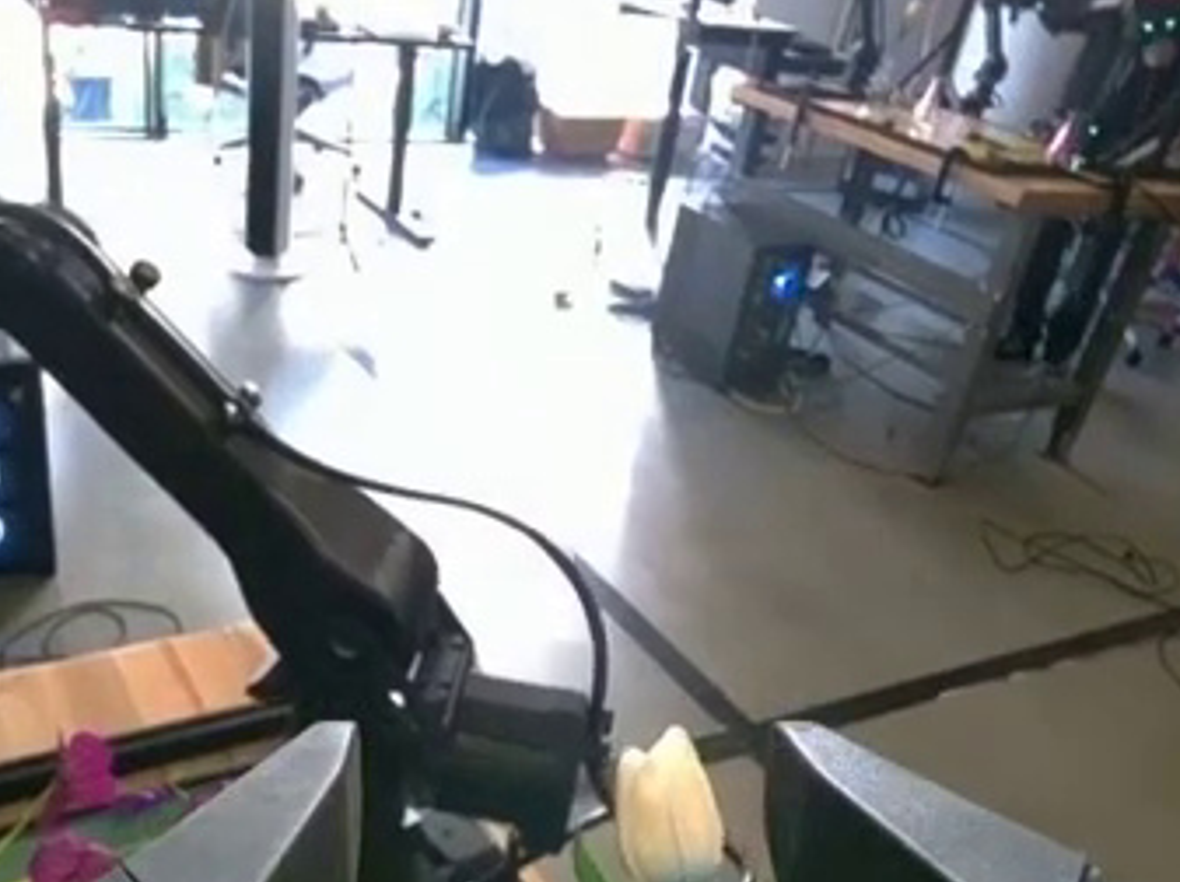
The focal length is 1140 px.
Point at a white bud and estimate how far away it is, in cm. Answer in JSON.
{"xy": [674, 810], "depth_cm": 34.6}
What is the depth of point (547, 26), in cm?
454.5
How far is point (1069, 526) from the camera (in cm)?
312.6
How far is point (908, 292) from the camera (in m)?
3.240
